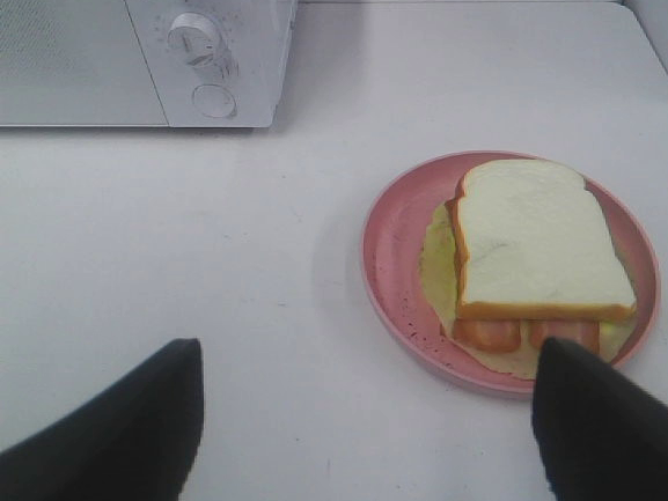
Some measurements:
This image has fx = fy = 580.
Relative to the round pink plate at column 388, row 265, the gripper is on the left.
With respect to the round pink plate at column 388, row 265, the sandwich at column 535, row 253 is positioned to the right in the frame.
